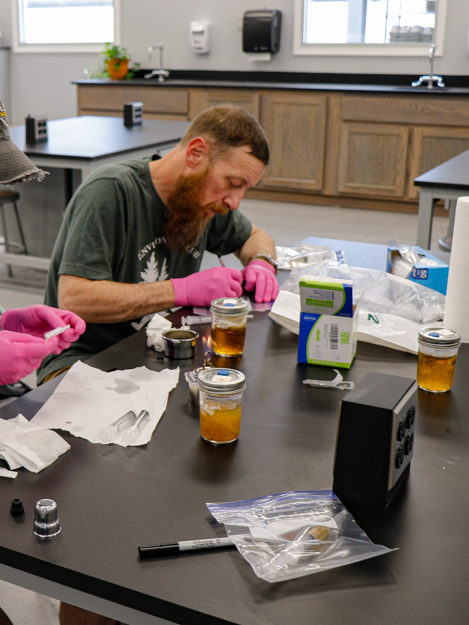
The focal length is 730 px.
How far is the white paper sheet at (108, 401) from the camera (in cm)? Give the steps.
Opposite edges: (31, 421), (179, 369)
Physical size across the view: about 25.4 cm
Apparent size = sqrt((179 - 31)^2 + (421 - 369)^2) = 157 px
Distance from the camera = focal length * physical size / apparent size = 730 * 25.4 / 157 = 118.1 cm
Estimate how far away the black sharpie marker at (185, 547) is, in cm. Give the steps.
Opposite edges: (138, 552), (231, 541)
Physical size across the view: about 10.4 cm
Apparent size = sqrt((231 - 138)^2 + (552 - 541)^2) = 94 px
Distance from the camera = focal length * physical size / apparent size = 730 * 10.4 / 94 = 80.8 cm
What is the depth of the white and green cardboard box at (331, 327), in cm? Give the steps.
Opposite edges: (328, 277), (327, 366)
Physical size across the view: about 15.9 cm
Apparent size = sqrt((328 - 327)^2 + (366 - 277)^2) = 89 px
Distance from the camera = focal length * physical size / apparent size = 730 * 15.9 / 89 = 130.4 cm
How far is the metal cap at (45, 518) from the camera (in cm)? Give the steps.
Opposite edges: (46, 498), (46, 537)
Physical size across the view: about 4.5 cm
Apparent size = 537 - 498 = 39 px
Distance from the camera = focal length * physical size / apparent size = 730 * 4.5 / 39 = 84.2 cm
